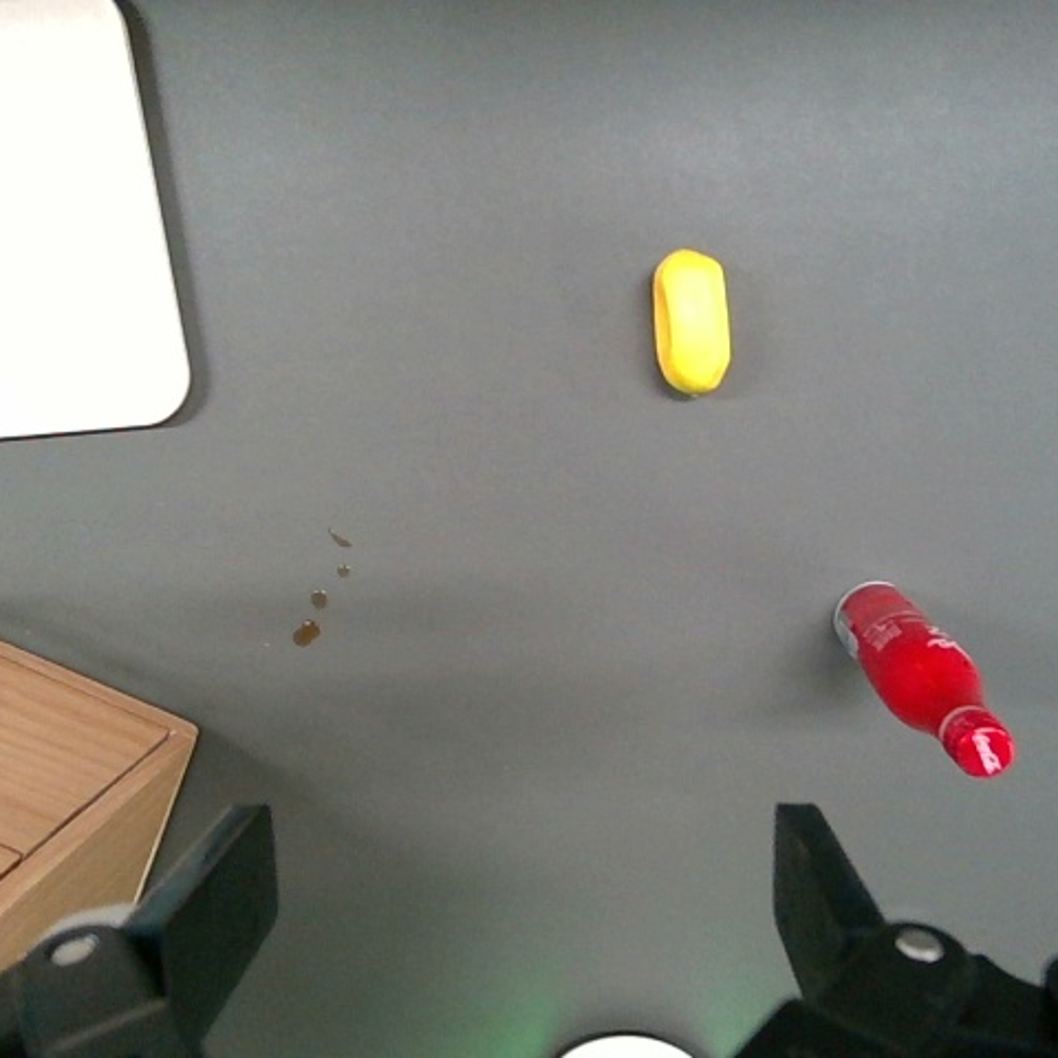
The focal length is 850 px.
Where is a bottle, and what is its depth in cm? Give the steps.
Position in the image: (922, 673)
Edges: (894, 714), (960, 648)
Size in the image = sqrt((960 - 894)^2 + (714 - 648)^2) = 93 px
Real size ≈ 4.9 cm
Distance = focal length * real size / size in the image = 850 * 4.9 / 93 = 44.8 cm
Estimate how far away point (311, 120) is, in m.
0.511
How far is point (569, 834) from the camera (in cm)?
61.4
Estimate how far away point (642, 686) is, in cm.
58.5
